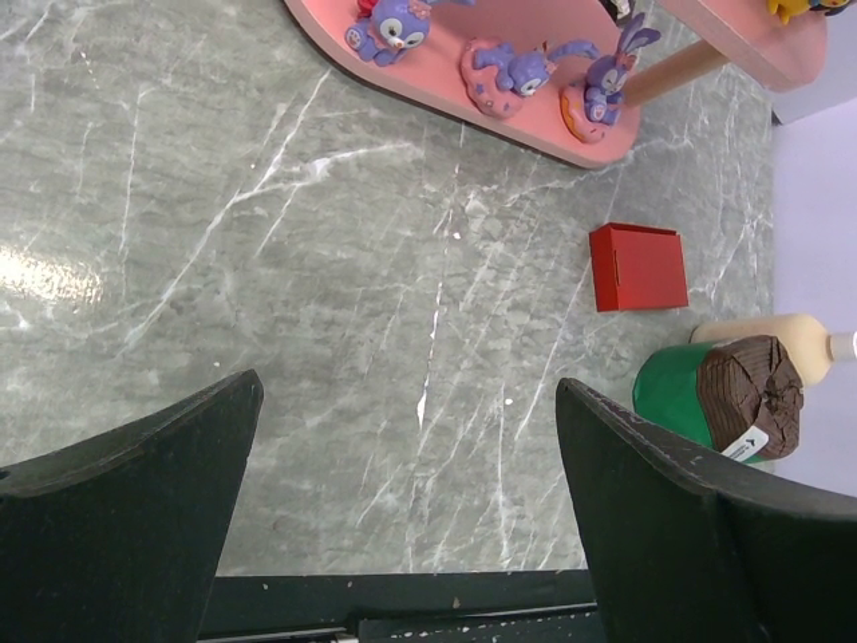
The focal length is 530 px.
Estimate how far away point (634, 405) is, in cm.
53.6
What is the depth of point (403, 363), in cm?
38.1
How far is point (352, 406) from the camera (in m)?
0.354
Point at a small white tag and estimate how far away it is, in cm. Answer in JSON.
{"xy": [751, 442], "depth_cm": 44.7}
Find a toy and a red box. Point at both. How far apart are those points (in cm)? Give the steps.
Toy: pixel (391, 27), depth ≈ 31.9 cm
Red box: pixel (638, 260), depth ≈ 52.1 cm
Difference in the image plane ≈ 26.0 cm
Depth difference = 52.1 - 31.9 = 20.2 cm
Straight-line distance = sqrt(difference in the image plane^2 + depth difference^2) = sqrt(26.0^2 + 20.2^2) = 32.9 cm
